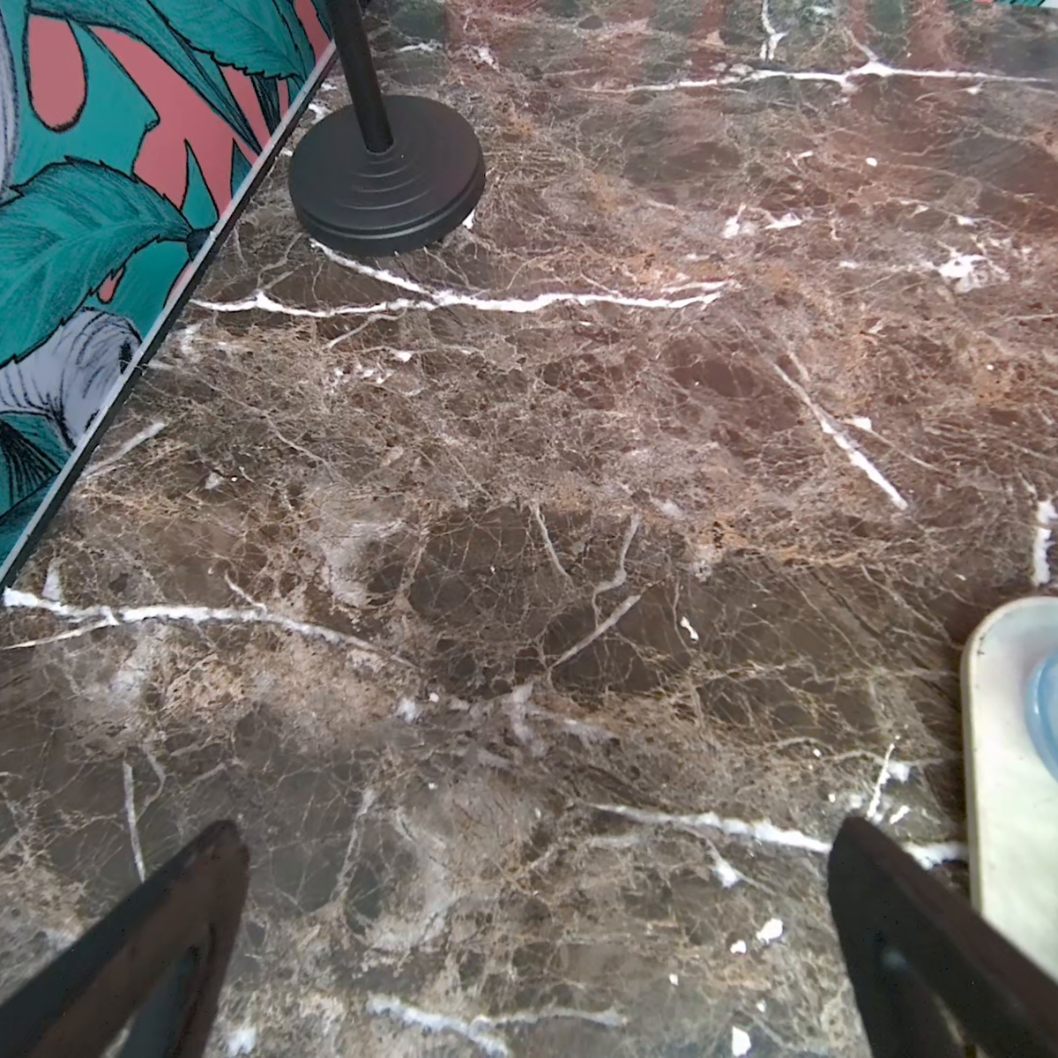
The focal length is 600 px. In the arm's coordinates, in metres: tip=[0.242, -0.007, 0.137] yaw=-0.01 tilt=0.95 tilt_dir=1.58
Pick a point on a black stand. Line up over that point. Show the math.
Black stand: at (386, 167)
Spot straight below the gripper: (535, 848)
Offset right in the picture ≈ -0.079 m
Offset up in the picture ≈ 0.315 m
Picture right, in the arm's axes = (cos(yaw), sin(yaw)) = (cos(-0.01), sin(-0.01)) = (1.000, -0.010)
Picture up, in the arm's axes = (-sin(yaw), cos(yaw)) = (0.010, 1.000)
Move = offset right × picture right + offset up × picture up = -0.079 × (1.000, -0.010) + 0.315 × (0.010, 1.000) = (-0.076, 0.316) m
New position = tip + move = (0.242, -0.007) + (-0.076, 0.316) = (0.166, 0.309) m
Distance to move = √((-0.076)² + 0.316²) = 0.325 m
Already lined up (within 0.02 m)? 0.325 ≥ 0.02, so no
